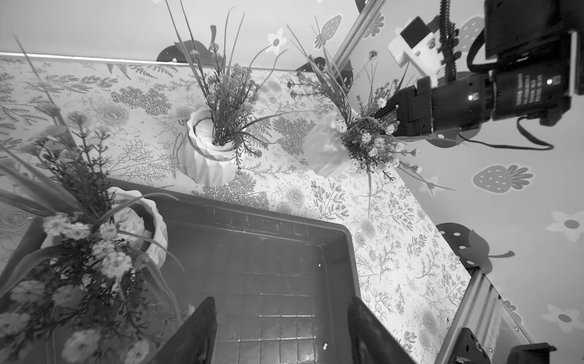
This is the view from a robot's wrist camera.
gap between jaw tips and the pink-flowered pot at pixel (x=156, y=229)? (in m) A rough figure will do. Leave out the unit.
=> 0.18
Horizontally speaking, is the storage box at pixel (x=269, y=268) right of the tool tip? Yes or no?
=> No.
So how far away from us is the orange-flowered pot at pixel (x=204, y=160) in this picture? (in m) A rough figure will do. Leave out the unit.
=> 0.28
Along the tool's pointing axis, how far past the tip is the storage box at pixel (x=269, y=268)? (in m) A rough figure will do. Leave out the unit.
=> 0.16
